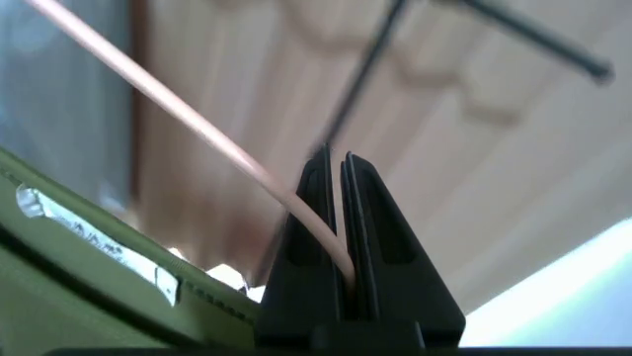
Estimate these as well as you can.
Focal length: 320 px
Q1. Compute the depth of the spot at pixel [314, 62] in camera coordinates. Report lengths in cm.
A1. Approx. 65.4 cm

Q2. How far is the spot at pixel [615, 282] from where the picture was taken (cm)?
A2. Approx. 76.7 cm

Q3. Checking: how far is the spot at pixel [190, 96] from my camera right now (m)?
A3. Approx. 0.722 m

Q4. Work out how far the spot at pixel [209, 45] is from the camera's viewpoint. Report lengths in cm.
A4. Approx. 63.7 cm

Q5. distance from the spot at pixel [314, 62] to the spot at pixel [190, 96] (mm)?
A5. Approx. 294 mm

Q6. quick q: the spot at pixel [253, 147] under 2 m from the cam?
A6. Yes

